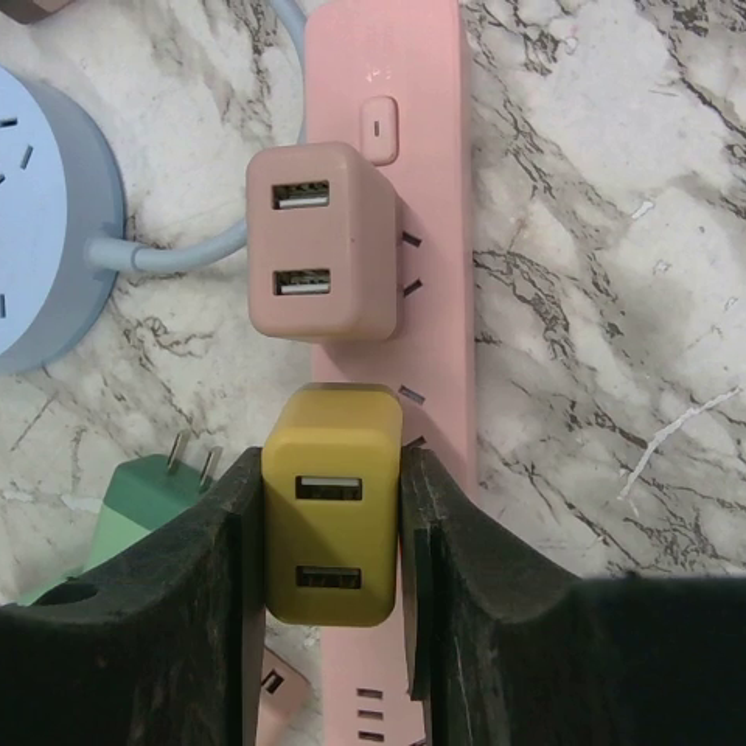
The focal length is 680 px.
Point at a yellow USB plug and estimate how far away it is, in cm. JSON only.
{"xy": [330, 459], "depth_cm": 12.5}
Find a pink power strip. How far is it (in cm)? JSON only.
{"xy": [386, 45], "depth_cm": 17.9}
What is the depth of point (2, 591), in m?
0.259
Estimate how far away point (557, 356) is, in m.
0.198
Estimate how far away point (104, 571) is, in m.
0.081
